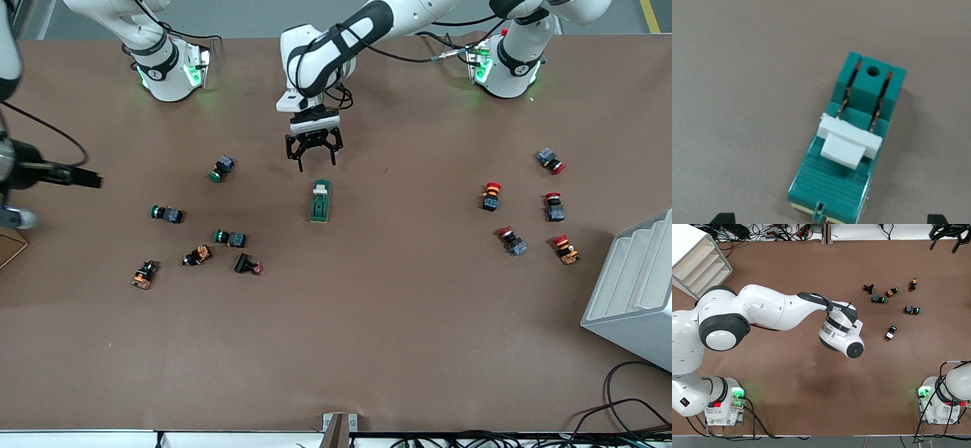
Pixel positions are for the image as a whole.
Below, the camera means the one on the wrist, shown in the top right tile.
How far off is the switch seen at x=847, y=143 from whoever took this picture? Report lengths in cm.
19.0 centimetres.
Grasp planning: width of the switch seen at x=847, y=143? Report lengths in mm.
39 millimetres.
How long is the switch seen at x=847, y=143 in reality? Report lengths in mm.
109 millimetres.
